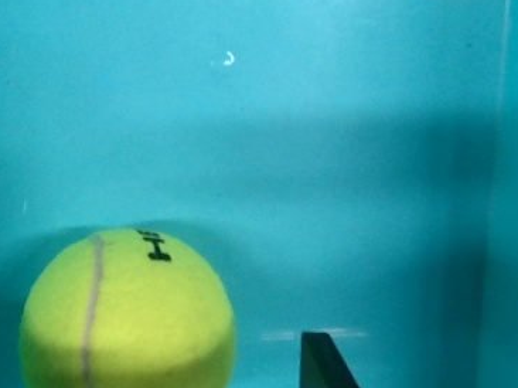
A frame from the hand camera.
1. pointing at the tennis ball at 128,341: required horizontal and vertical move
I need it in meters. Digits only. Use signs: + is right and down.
(-0.003, -0.010)
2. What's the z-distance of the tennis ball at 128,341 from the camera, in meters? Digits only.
0.143
